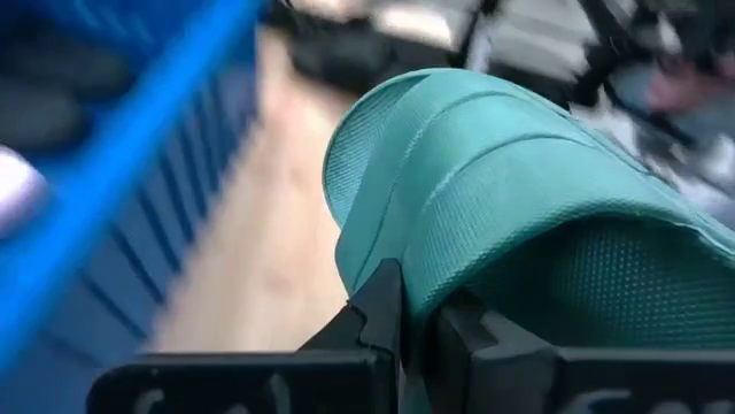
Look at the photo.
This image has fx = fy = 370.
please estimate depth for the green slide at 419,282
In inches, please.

3.4

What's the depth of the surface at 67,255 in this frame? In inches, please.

6.4

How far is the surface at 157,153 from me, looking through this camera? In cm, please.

21.2

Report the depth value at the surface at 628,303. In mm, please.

109

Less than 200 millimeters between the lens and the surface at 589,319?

yep

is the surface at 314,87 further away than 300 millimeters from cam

yep

